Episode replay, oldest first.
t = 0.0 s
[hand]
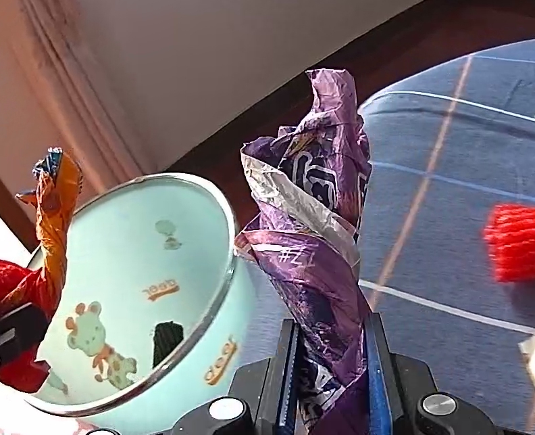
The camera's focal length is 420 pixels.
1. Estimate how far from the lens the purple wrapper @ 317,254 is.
0.117 m
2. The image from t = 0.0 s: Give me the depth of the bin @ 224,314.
0.253 m
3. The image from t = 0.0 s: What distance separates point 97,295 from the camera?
0.406 m
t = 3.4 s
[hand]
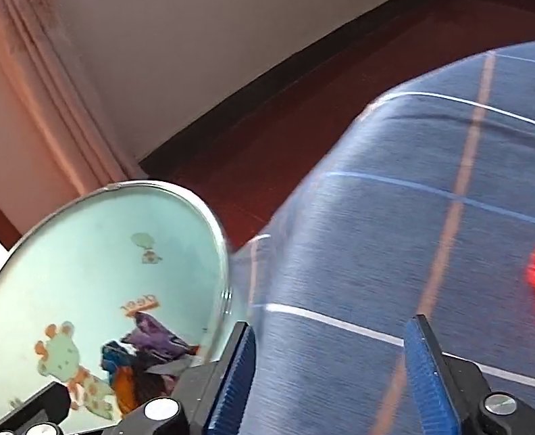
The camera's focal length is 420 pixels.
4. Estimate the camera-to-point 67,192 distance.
1.088 m
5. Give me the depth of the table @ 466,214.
0.204 m
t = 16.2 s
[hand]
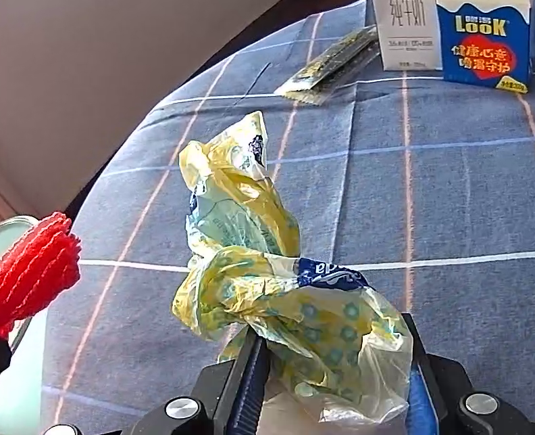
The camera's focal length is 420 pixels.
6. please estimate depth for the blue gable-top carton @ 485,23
0.250 m
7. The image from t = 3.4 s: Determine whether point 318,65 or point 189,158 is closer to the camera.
point 189,158
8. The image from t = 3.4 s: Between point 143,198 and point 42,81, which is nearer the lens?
point 143,198
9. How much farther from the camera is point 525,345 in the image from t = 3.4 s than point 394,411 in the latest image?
0.060 m
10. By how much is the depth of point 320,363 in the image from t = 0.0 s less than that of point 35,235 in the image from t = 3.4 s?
0.205 m
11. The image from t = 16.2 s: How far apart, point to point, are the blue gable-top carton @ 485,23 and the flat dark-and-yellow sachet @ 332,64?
0.134 m
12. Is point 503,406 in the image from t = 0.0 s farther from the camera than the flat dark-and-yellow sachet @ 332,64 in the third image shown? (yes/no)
no
